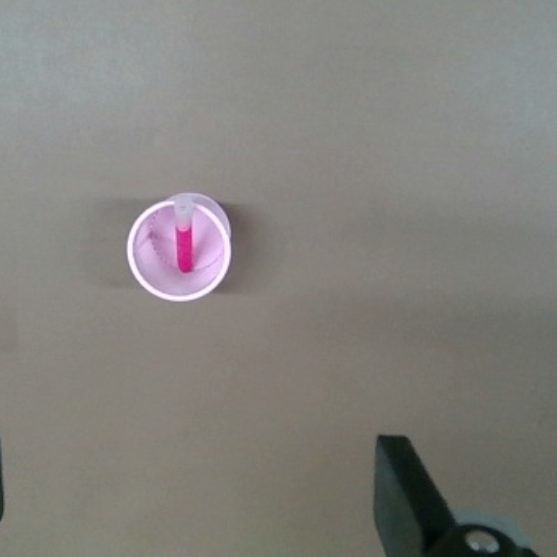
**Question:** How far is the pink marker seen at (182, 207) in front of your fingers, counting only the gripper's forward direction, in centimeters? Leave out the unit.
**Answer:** 40.7

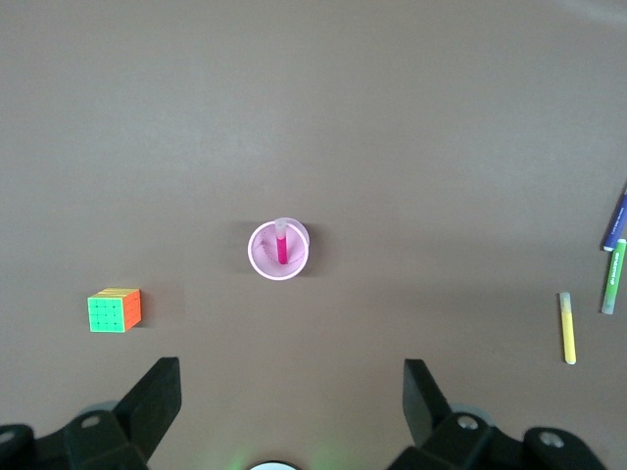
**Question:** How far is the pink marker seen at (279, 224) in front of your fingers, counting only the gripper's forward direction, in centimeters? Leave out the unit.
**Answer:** 42.4

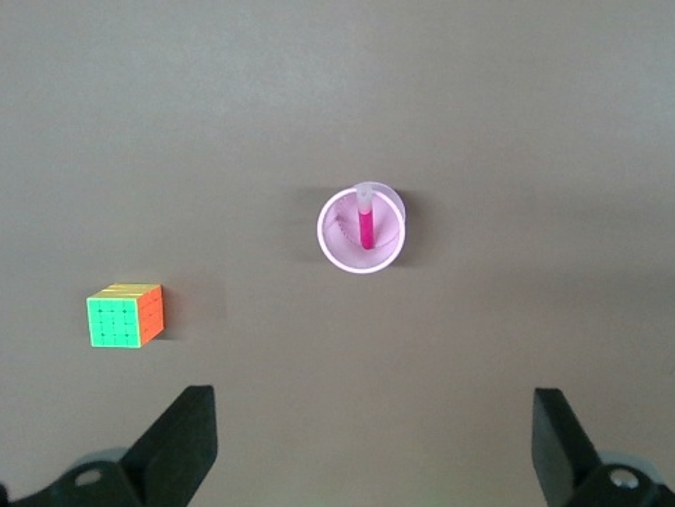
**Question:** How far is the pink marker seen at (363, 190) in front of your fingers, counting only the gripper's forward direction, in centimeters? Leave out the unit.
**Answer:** 41.0

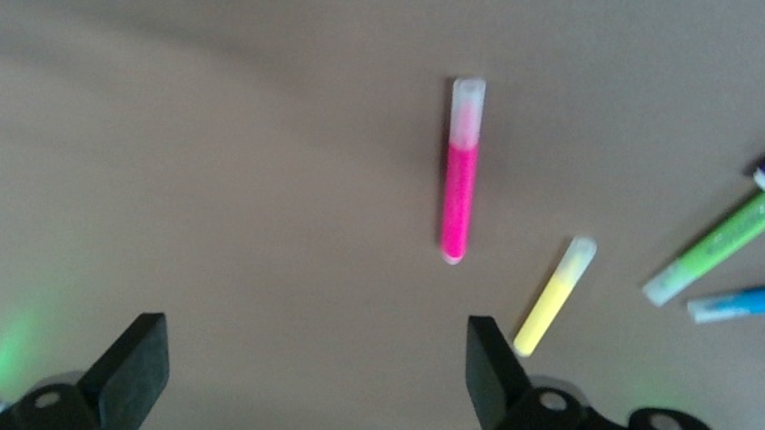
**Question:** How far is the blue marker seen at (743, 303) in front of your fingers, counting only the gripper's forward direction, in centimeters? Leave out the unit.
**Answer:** 18.7

